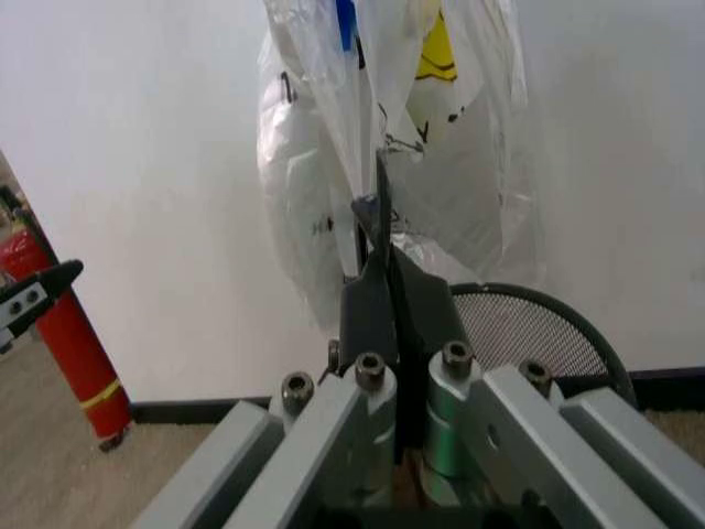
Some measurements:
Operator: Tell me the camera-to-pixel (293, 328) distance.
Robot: It's about 63.5 centimetres away.
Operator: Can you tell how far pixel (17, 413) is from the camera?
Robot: 118.1 centimetres, roughly.
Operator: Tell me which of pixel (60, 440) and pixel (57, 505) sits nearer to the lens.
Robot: Pixel (57, 505).
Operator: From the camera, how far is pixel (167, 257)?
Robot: It's 67.1 centimetres away.
